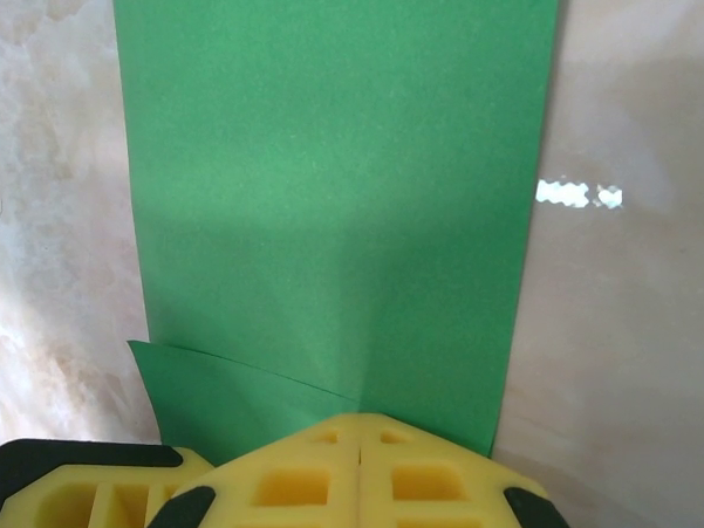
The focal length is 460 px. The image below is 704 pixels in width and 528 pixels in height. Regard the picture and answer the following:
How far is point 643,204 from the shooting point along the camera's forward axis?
0.06 m

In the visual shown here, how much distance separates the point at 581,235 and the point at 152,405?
0.419 ft

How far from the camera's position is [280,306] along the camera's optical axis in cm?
10.0

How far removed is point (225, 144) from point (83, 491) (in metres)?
0.08

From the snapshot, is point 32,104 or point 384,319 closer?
point 384,319

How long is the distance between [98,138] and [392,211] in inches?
3.67

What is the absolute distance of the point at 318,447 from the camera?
0.07 metres

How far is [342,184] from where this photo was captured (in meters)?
0.08

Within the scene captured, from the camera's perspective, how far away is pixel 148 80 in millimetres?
109

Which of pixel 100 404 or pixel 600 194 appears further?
pixel 100 404

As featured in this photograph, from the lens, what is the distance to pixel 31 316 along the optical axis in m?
0.18

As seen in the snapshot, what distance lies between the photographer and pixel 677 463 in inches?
2.50

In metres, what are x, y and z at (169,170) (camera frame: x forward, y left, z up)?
(0.111, 0.044, 0.023)

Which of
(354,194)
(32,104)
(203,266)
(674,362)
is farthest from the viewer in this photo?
(32,104)

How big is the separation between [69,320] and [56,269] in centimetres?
1.8

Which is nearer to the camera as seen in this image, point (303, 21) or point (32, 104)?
point (303, 21)

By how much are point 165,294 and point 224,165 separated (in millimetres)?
44

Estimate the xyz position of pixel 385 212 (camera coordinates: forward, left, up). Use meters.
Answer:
(0.080, -0.006, 0.009)

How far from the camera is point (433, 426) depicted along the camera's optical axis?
84 millimetres

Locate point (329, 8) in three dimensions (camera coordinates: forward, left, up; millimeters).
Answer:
(77, 4, 43)

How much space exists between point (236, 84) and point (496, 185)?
0.187 ft

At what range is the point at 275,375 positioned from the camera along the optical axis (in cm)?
10.6

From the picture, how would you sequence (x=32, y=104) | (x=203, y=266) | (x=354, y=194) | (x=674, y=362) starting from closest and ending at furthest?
(x=674, y=362) < (x=354, y=194) < (x=203, y=266) < (x=32, y=104)
